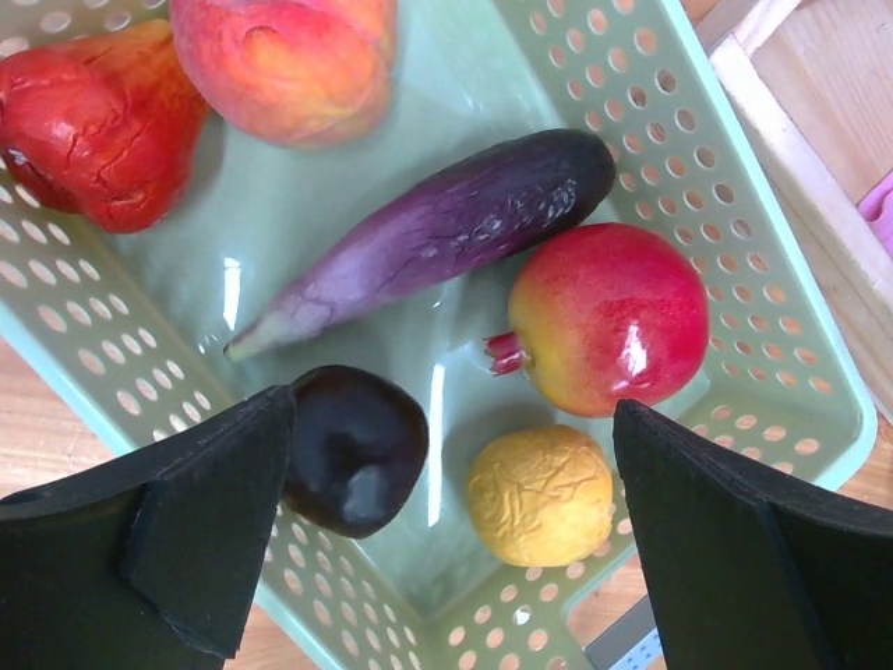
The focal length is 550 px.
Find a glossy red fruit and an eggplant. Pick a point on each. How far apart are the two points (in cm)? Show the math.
Glossy red fruit: pixel (609, 317), depth ≈ 18.5 cm
Eggplant: pixel (532, 187), depth ≈ 20.3 cm
Gap in the image plane ≈ 5.4 cm
Depth gap = 20.3 − 18.5 = 1.8 cm
Distance = √(gap in the image plane² + depth gap²) = √(5.4² + 1.8²) = 5.7 cm
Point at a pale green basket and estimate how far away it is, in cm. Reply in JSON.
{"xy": [122, 320], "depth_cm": 18.3}
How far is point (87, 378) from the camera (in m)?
0.144
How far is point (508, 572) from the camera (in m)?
0.255
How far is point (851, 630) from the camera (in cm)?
6.2
